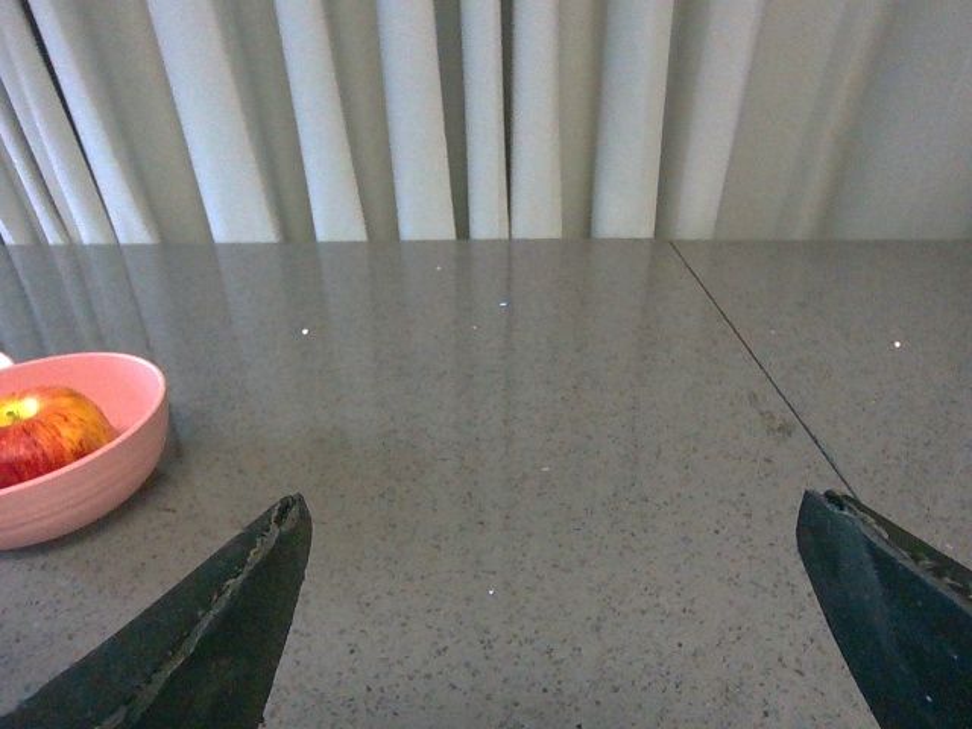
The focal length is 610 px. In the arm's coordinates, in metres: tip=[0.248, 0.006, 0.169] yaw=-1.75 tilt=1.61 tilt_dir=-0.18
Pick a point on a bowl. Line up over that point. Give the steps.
Bowl: at (94, 483)
Going straight down, the gripper lands: below the picture
Gap right in the picture: about -0.198 m
Gap up in the picture: about 0.148 m
Picture right, in the arm's axes = (cos(yaw), sin(yaw)) = (cos(-1.75), sin(-1.75)) = (-0.178, -0.984)
Picture up, in the arm's axes = (-sin(yaw), cos(yaw)) = (0.984, -0.178)
Move = gap right * picture right + gap up * picture up = -0.198 * (-0.178, -0.984) + 0.148 * (0.984, -0.178) = (0.181, 0.168) m
New position = tip + move = (0.248, 0.006) + (0.181, 0.168) = (0.429, 0.174) m
Length of the move = sqrt(0.181^2 + 0.168^2) = 0.247 m
Lined up to begin with (within 0.02 m)? 0.247 >= 0.02, so no
